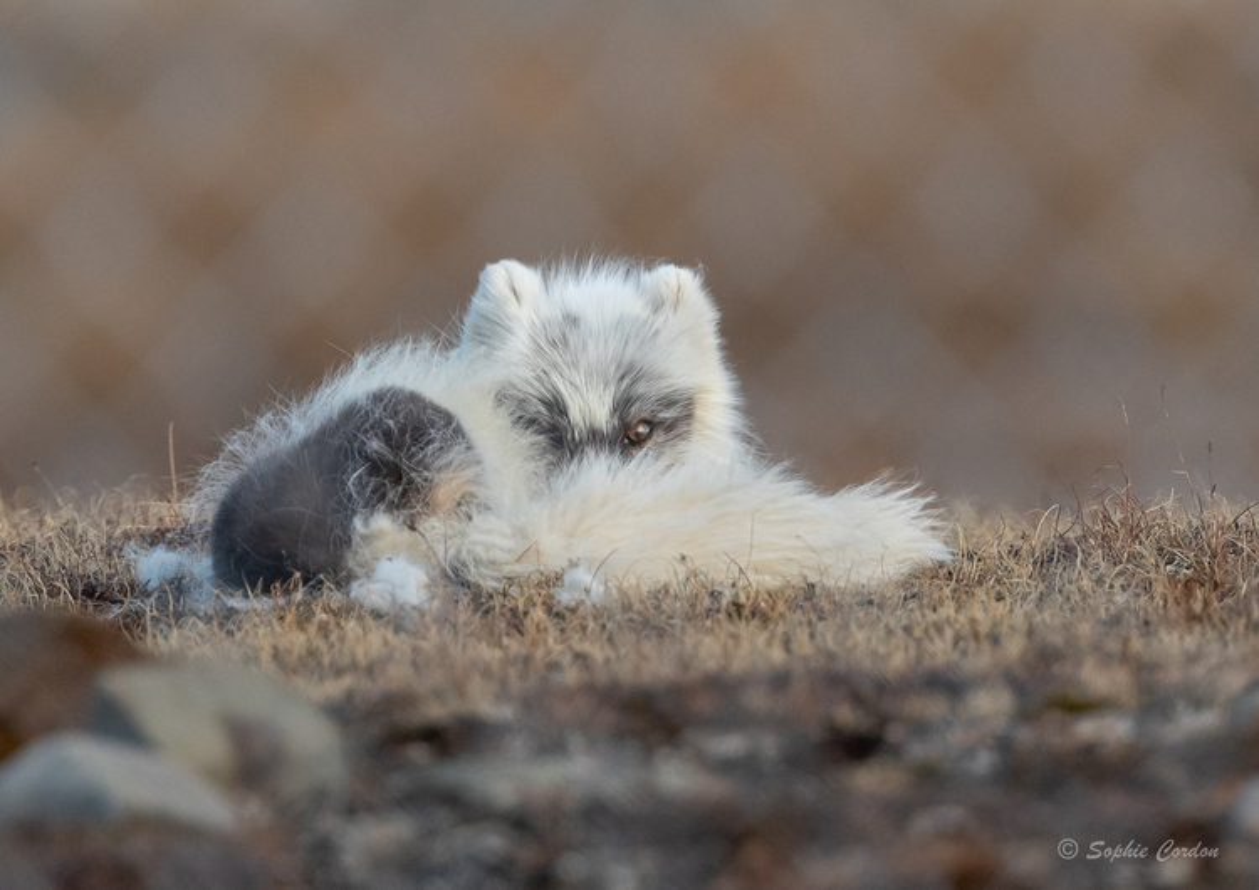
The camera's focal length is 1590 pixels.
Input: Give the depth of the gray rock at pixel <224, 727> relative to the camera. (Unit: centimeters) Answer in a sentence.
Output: In this image, the depth of the gray rock at pixel <224, 727> is roughly 84.6 centimeters.
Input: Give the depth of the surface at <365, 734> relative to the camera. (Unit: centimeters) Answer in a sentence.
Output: In this image, the depth of the surface at <365, 734> is roughly 87.4 centimeters.
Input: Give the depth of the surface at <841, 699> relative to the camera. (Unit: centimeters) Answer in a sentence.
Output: In this image, the depth of the surface at <841, 699> is roughly 88.3 centimeters.
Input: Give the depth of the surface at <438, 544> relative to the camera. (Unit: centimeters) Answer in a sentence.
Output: In this image, the depth of the surface at <438, 544> is roughly 123.8 centimeters.
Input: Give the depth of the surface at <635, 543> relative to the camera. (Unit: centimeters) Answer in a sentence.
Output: In this image, the depth of the surface at <635, 543> is roughly 120.6 centimeters.
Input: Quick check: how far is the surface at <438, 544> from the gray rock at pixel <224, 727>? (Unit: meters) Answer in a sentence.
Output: The estimated distance from the gray rock at pixel <224, 727> to the surface at <438, 544> is 0.404 meters.
